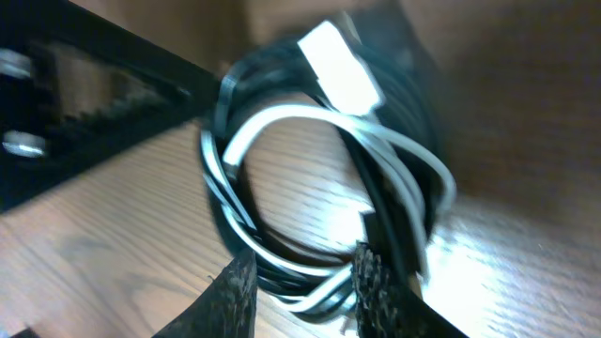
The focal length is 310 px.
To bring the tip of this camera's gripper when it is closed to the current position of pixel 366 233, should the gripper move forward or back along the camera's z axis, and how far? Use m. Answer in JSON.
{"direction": "forward", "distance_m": 0.031}

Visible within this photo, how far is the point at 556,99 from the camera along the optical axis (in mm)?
87

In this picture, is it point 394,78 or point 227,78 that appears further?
point 227,78

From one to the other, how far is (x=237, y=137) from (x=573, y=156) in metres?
0.122

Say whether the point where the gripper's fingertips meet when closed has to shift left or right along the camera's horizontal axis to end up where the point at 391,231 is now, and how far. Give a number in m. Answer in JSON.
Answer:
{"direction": "right", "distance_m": 0.036}

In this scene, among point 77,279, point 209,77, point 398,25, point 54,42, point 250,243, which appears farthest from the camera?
point 77,279

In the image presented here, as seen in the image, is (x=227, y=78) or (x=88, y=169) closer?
(x=88, y=169)

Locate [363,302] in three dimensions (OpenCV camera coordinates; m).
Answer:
(0.019, 0.039, 0.087)

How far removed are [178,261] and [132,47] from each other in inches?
5.56

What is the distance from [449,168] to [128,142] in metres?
0.111

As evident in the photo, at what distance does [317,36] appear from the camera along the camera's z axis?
0.114 metres

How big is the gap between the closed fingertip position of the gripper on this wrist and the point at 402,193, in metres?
0.048

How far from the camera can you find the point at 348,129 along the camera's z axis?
111 mm

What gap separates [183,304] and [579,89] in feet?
0.747

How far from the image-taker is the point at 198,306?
0.062 m

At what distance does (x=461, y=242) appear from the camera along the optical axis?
0.108 meters

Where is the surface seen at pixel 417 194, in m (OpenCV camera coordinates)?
(0.043, 0.010, 0.109)

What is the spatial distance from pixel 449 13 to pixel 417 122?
0.035m

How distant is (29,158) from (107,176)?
0.485 ft

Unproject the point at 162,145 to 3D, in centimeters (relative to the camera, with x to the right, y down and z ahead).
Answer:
(-8.1, -1.4, 18.2)

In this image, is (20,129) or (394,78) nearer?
(20,129)

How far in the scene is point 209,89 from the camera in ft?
0.409

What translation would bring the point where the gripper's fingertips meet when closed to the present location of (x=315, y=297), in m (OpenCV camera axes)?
(0.009, 0.025, 0.045)

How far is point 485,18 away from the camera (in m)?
0.091

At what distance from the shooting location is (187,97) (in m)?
0.118

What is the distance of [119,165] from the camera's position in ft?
0.686

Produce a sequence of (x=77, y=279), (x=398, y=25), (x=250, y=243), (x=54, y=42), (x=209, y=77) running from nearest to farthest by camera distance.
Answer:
1. (x=54, y=42)
2. (x=398, y=25)
3. (x=209, y=77)
4. (x=250, y=243)
5. (x=77, y=279)
